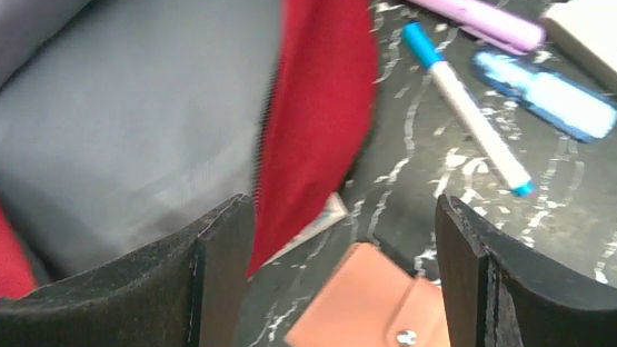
1. Which vertical edge of the frame is not the closest one to the blue marker at [571, 106], left or right?
left
2. If the arm must approach the blue marker at [571, 106] from the side without crossing over the tan wallet in the image, should it come from the left or right?
right
3. Consider two statements: the tan wallet is to the right of the smooth pink marker at [486, 21], and the tan wallet is to the left of the smooth pink marker at [486, 21]. Which statement holds, the first claim or the second claim?
the second claim
4. Scanning this photo from bottom to top, which do you reach first, the smooth pink marker at [486, 21] or the tan wallet?
the tan wallet
5. Is the smooth pink marker at [486, 21] inside a full-height crop that spans from the image's left edge to the gripper?
no
